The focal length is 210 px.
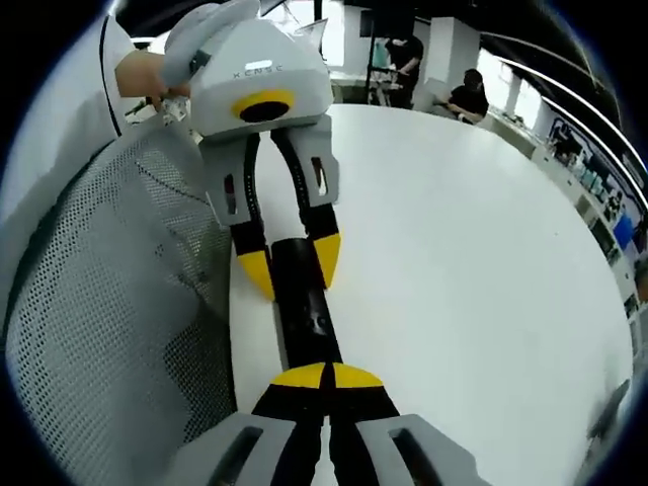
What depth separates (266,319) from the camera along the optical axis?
163 millimetres

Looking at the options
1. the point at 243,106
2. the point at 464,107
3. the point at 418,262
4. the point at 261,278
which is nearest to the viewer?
the point at 243,106

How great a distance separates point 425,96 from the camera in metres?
1.388

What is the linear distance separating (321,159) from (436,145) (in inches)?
17.10

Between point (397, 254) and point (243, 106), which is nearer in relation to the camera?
point (243, 106)

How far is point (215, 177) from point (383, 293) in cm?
16.0

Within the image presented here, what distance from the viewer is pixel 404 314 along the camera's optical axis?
0.168m

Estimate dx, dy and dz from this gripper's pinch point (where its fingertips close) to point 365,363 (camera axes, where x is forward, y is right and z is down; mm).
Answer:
(16, 18, 22)

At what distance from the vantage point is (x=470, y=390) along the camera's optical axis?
0.402ft

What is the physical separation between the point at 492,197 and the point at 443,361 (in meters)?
0.320

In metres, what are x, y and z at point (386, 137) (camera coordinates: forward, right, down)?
(0.402, 0.134, -0.270)

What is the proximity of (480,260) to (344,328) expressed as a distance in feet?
0.587

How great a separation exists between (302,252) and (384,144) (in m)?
0.326

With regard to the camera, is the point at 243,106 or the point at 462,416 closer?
the point at 243,106

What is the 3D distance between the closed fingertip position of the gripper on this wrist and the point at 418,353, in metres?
0.068

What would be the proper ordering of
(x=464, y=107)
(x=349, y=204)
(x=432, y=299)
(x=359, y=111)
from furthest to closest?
(x=464, y=107)
(x=359, y=111)
(x=349, y=204)
(x=432, y=299)

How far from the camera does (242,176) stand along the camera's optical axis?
12.6 cm

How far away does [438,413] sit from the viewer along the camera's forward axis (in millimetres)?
115

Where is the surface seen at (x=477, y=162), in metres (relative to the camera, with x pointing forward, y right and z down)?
(0.379, 0.366, -0.235)

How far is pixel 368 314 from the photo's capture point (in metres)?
0.168

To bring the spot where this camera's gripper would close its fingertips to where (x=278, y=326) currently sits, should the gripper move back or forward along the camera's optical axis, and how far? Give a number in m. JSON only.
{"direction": "forward", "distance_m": 0.032}

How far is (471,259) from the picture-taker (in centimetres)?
20.3

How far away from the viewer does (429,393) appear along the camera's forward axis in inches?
4.97

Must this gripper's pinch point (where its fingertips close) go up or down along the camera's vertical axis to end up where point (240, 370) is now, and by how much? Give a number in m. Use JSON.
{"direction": "down", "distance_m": 0.027}

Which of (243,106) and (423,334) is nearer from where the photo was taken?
(243,106)

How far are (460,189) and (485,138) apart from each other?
629 mm

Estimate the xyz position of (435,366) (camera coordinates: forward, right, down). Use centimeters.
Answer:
(13.9, 8.8, 8.5)
